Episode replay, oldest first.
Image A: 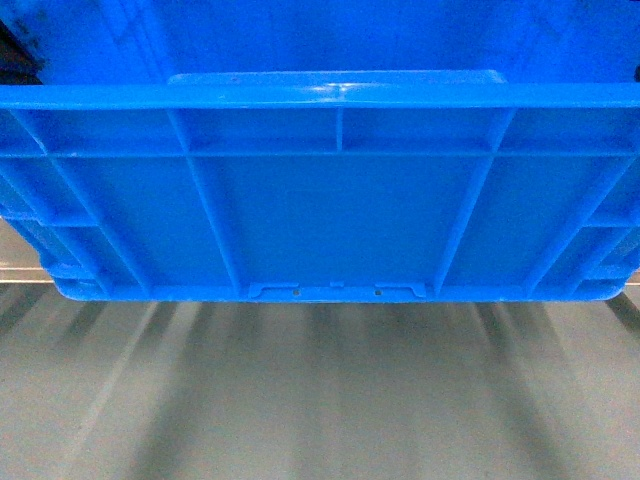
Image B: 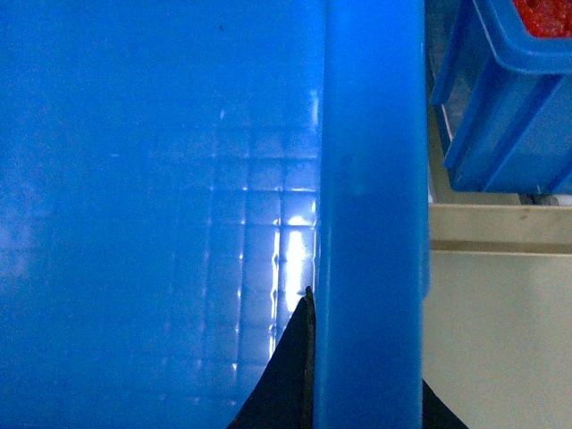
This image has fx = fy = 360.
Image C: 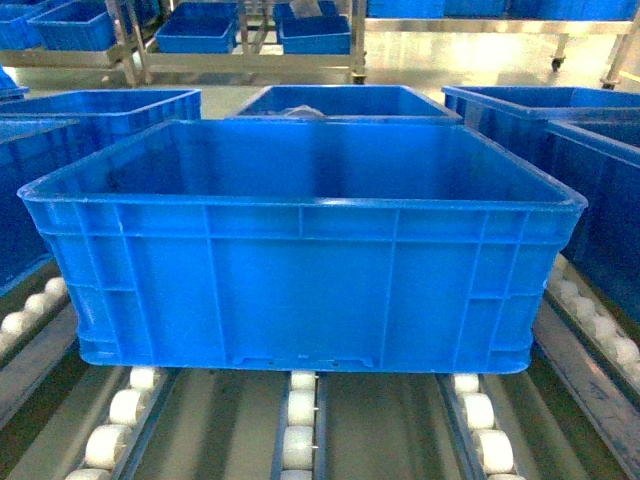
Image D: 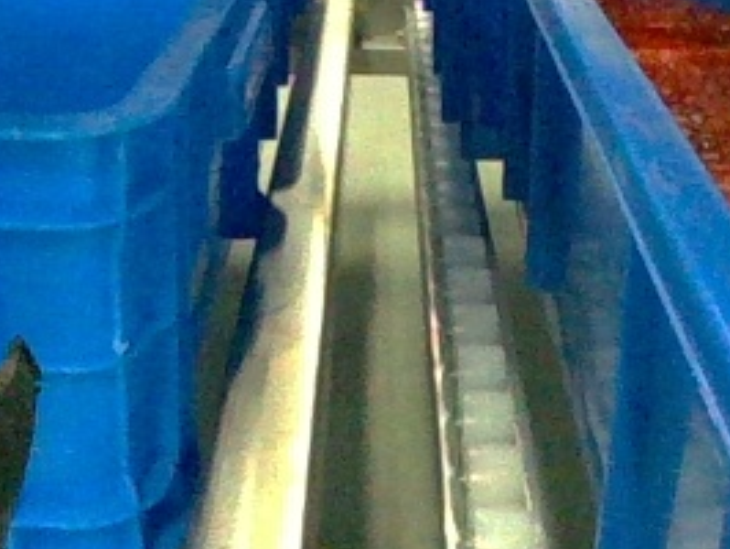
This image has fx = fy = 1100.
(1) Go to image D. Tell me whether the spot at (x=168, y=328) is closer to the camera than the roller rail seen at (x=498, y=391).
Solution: yes
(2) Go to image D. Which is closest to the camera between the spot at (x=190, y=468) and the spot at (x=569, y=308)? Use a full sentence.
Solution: Of the spot at (x=190, y=468) and the spot at (x=569, y=308), the one in front from the camera's view is the spot at (x=190, y=468).
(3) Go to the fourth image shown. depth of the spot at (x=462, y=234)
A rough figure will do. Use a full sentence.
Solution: The spot at (x=462, y=234) has a depth from the camera of 24 inches.
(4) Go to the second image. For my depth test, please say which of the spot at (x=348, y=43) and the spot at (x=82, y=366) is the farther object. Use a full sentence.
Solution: Of the spot at (x=348, y=43) and the spot at (x=82, y=366), the more remote from the camera is the spot at (x=82, y=366).
